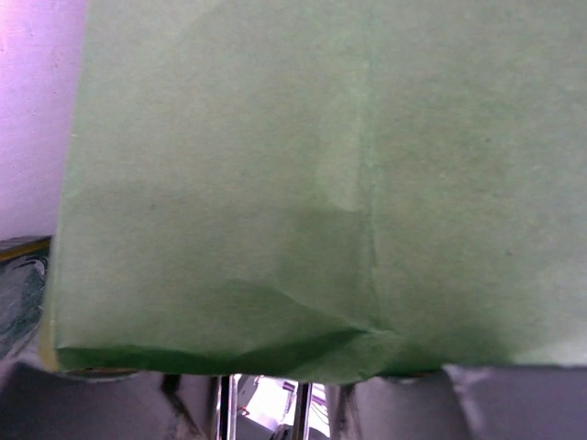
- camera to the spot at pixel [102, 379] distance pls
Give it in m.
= 0.042
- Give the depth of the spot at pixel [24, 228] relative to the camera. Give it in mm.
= 131
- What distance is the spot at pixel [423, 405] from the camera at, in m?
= 0.034
